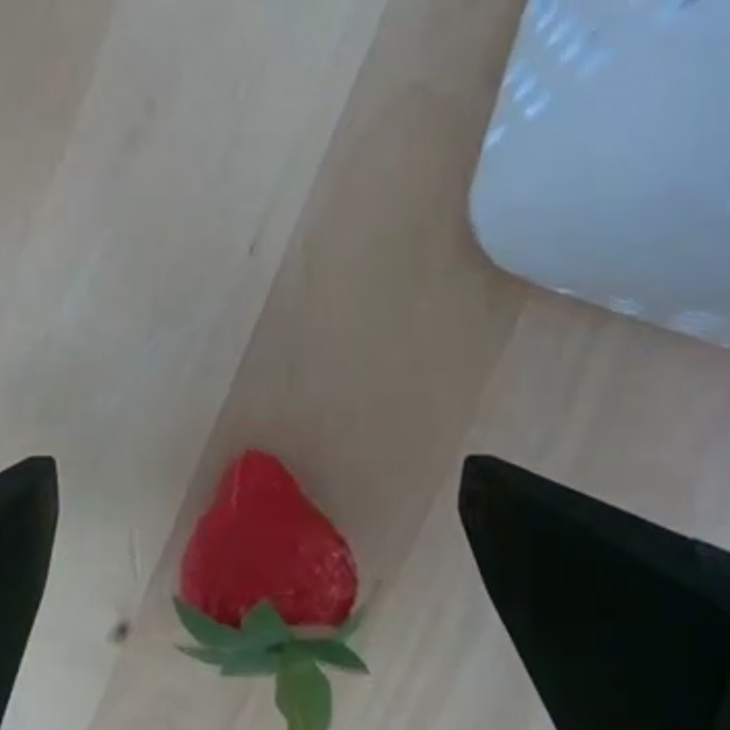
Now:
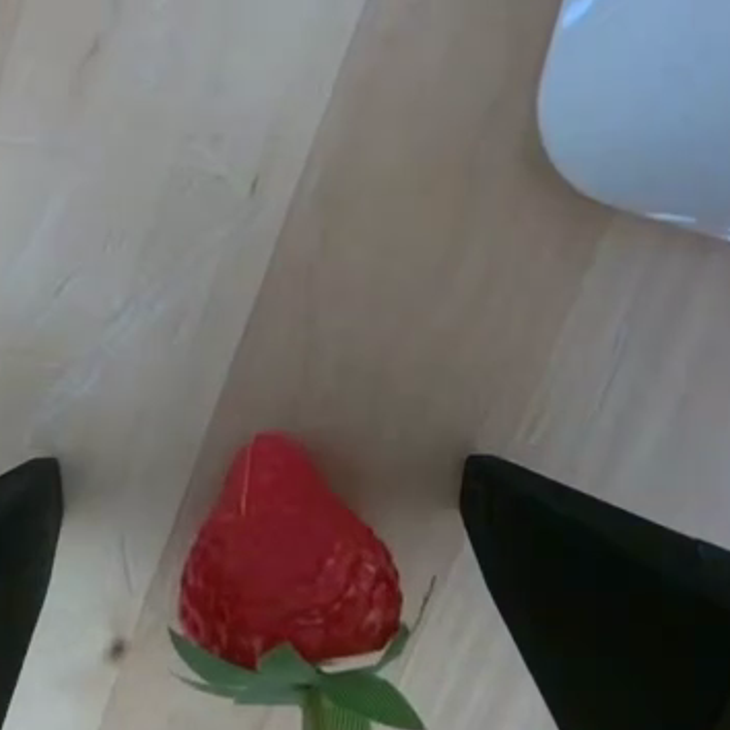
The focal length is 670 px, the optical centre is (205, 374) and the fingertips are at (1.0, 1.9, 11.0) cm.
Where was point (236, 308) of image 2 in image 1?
[234, 344]
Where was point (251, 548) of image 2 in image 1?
[238, 530]
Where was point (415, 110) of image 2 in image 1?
[377, 199]
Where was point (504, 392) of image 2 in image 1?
[443, 422]
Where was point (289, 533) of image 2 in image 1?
[269, 519]
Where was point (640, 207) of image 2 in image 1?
[550, 283]
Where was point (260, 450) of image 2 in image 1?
[248, 464]
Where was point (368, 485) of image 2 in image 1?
[334, 493]
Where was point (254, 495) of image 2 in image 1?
[242, 499]
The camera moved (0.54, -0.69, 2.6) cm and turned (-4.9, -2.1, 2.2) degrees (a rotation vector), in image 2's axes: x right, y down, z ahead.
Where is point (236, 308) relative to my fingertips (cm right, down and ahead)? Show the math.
In image 1: (234, 344)
Lens distortion: small
Without the rotation = (234, 344) rotated by (4.9, 2.1, -2.2) degrees = (257, 285)
Shift in y = 285 - 308 = -23 px
Pixels from centre = 285 - 374 = -89 px
Depth = (focal length · move down - pixels from centre · move ahead) / shift = (670 · (-0.69) - (-89) · 2.6) / (-23) = (-462.3 - (-231.4)) / (-23) = -230.9 / (-23) = 10.0 cm
Right of the camera = (x - centre x) · depth / focal length = (236 - 205) · 10.0 / 670 = 0.5 cm
Down from the camera = (y - centre y) · depth / focal length = (308 - 374) · 10.0 / 670 = -1.0 cm
From the fingertips = (right, down, depth) - fingertips = (0.5, -1.0, 10.0) - (1.0, 1.9, 11.0) = (-0.5, -2.9, -1.0) cm
Would the fingertips close on that exact spot? no
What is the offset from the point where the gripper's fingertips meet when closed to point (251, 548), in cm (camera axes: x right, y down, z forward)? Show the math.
In image 1: (238, 530)
Lens distortion: small
Without the rotation = (238, 530) rotated by (4.9, 2.1, -2.2) degrees = (267, 469)
Shift in y = 469 - 548 = -79 px
Pixels from centre = 469 - 374 = 95 px
Depth = (focal length · move down - pixels from centre · move ahead) / shift = (670 · (-0.69) - 95 · 2.6) / (-79) = (-462.3 - 247) / (-79) = -709.3 / (-79) = 9.0 cm
Right of the camera = (x - centre x) · depth / focal length = (251 - 205) · 9.0 / 670 = 0.6 cm
Down from the camera = (y - centre y) · depth / focal length = (548 - 374) · 9.0 / 670 = 2.3 cm
From the fingertips = (right, down, depth) - fingertips = (0.6, 2.3, 9.0) - (1.0, 1.9, 11.0) = (-0.4, 0.4, -2.0) cm
Would the fingertips close on that exact spot? yes
